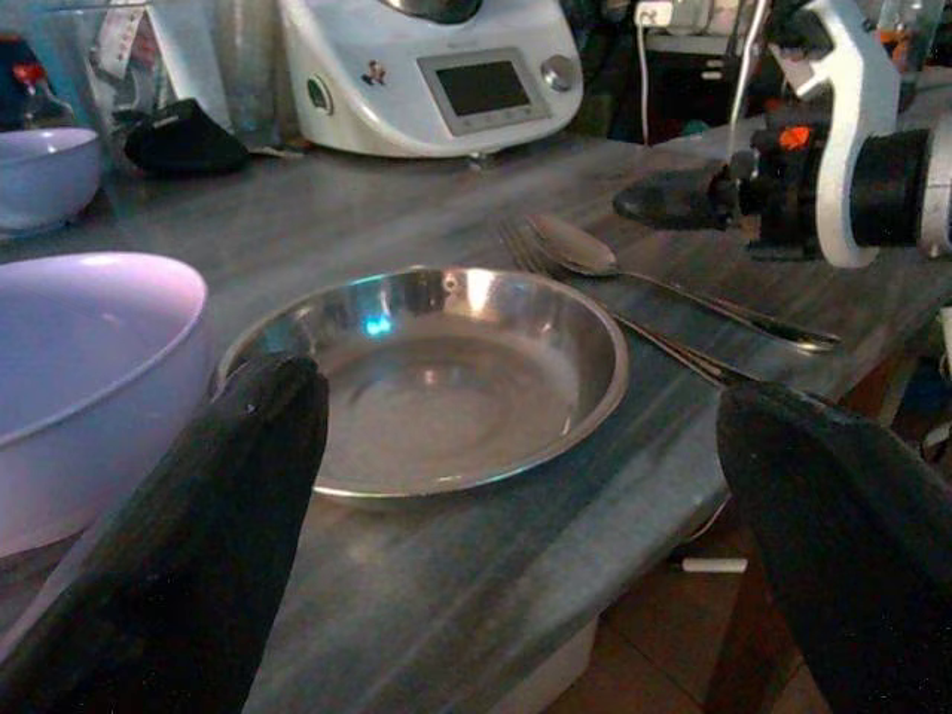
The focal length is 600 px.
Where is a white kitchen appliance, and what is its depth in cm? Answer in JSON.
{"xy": [391, 82], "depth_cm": 53.1}
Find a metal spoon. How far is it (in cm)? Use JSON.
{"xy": [580, 252], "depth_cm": 37.5}
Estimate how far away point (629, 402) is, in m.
0.248
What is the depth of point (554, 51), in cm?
61.8
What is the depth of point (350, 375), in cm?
26.0
